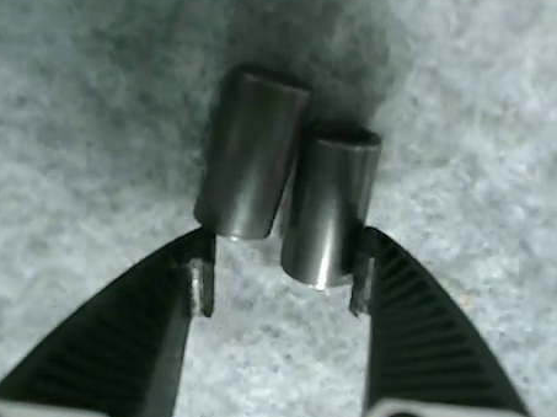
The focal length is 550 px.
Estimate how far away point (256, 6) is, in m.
0.12
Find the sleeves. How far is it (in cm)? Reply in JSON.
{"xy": [251, 167], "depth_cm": 10.9}
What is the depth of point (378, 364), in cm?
8.6
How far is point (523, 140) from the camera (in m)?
0.14
